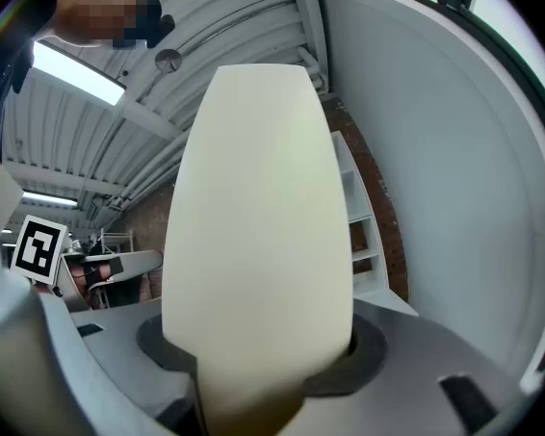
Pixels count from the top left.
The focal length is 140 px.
I need to know which of the surface at (360, 147) and the surface at (372, 249) is farther from the camera.
surface at (360, 147)
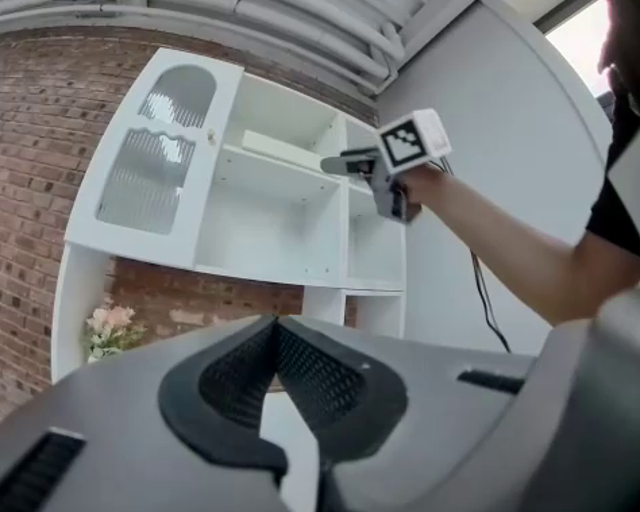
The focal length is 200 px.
I need to know which of the surface at (411, 301) and the surface at (388, 154) is farther from the camera.
surface at (411, 301)
